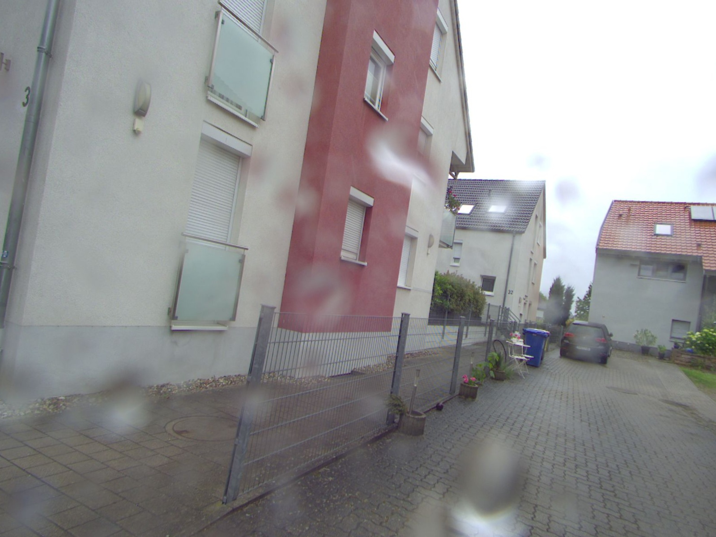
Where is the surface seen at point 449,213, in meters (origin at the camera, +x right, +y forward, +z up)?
(2.95, 14.09, 1.70)

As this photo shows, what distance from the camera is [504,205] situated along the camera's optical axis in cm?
2730

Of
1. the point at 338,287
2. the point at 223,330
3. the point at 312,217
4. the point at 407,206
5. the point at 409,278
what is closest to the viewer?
the point at 223,330

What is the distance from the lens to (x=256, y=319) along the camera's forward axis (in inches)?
273

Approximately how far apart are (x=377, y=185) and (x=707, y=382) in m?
14.7

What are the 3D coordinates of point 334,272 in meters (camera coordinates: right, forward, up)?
(-0.41, 7.72, -0.06)

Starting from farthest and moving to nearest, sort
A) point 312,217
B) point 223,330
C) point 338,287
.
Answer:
1. point 338,287
2. point 312,217
3. point 223,330

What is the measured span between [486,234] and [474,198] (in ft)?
14.7

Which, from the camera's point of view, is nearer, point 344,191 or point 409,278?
point 344,191

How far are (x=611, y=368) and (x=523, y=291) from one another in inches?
442

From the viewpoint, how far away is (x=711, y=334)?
1946cm

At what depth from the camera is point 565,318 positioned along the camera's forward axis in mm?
34431

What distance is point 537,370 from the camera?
12339 mm

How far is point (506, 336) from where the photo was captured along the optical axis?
36.9 feet

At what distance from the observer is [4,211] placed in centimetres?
469

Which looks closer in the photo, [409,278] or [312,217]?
[312,217]

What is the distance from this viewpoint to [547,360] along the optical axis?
15.6 meters

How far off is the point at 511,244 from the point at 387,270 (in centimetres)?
1727

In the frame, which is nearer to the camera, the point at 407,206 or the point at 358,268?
the point at 358,268

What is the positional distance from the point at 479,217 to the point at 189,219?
2292cm

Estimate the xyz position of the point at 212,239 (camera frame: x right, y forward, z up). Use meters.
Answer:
(-2.01, 6.30, 0.39)

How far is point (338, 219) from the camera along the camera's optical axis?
7.67m

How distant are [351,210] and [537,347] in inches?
309
